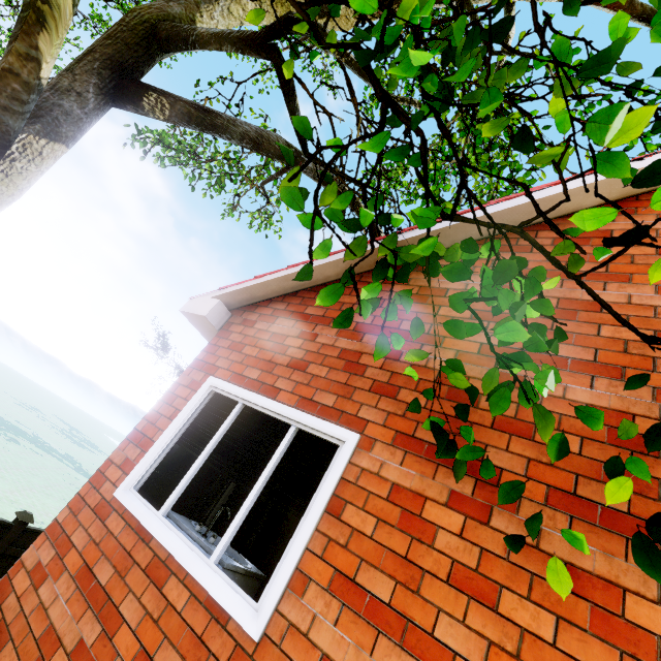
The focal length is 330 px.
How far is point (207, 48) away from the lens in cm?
374

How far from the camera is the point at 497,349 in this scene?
275cm

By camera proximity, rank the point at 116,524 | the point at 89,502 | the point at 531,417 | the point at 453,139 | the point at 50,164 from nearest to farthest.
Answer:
the point at 531,417 < the point at 116,524 < the point at 89,502 < the point at 50,164 < the point at 453,139

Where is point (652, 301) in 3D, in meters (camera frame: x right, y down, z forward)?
(2.49, -0.23, 2.56)

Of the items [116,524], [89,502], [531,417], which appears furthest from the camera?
[89,502]

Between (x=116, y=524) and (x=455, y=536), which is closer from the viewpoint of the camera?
(x=455, y=536)

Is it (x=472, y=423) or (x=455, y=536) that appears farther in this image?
(x=472, y=423)

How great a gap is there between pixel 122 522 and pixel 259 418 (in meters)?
1.44

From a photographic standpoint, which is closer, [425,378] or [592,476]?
[592,476]

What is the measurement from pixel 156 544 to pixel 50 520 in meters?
17.5

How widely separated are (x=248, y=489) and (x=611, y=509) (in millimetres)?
2528

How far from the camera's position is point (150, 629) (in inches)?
88.4

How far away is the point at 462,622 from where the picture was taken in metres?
1.74

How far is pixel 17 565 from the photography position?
2.99m

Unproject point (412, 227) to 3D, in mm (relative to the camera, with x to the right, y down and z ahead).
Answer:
(960, -1201, 3863)

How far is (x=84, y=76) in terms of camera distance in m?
3.52

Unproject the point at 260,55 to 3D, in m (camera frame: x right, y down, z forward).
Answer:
(-0.79, -3.10, 3.73)

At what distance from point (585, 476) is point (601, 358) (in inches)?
35.8

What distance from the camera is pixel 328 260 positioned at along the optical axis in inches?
159

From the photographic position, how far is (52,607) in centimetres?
260

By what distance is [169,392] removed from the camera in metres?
3.88

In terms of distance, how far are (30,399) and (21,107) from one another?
202 ft

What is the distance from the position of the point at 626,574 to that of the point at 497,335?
4.62ft
